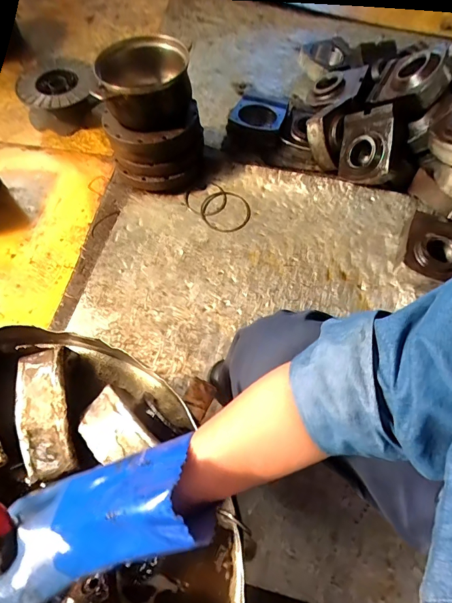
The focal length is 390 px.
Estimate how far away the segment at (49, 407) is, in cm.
47.7
